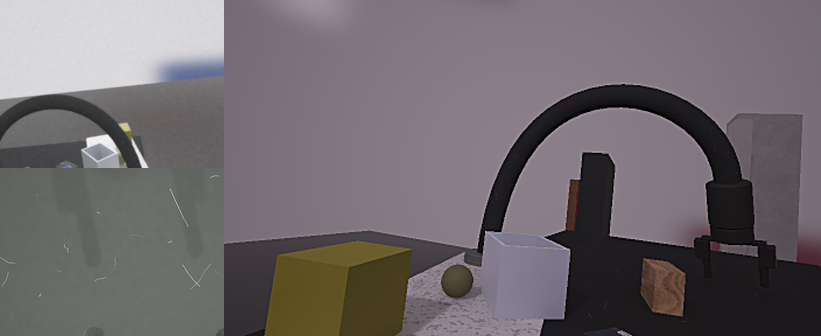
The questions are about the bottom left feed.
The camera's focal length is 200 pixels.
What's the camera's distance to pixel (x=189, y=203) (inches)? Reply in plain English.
The estimated depth of pixel (x=189, y=203) from the camera is 6.7 in.
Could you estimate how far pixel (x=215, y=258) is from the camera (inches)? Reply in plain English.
In this image, the depth of pixel (x=215, y=258) is roughly 6.3 in.
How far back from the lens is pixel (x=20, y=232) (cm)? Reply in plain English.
Pixel (x=20, y=232) has a depth from the camera of 18.2 cm.
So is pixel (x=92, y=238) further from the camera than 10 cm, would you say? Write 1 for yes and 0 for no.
1
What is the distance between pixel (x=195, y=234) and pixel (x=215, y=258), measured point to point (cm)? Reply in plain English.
Going straight from pixel (x=195, y=234) to pixel (x=215, y=258) covers 2.7 cm.
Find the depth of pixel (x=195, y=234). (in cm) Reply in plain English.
Pixel (x=195, y=234) is at a depth of 16.6 cm.
